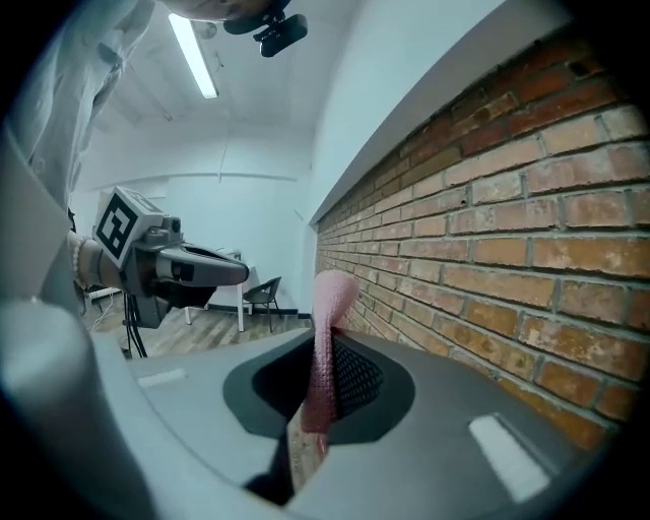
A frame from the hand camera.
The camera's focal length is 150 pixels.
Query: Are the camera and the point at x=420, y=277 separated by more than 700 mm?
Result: No
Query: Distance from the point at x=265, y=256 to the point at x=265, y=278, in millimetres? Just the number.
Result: 341
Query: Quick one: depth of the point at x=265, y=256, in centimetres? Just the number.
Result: 221.6
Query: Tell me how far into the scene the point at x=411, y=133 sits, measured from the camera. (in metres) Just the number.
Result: 0.394
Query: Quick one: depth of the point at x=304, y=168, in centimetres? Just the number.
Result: 228.1
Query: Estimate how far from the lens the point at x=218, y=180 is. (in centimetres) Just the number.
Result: 202.6
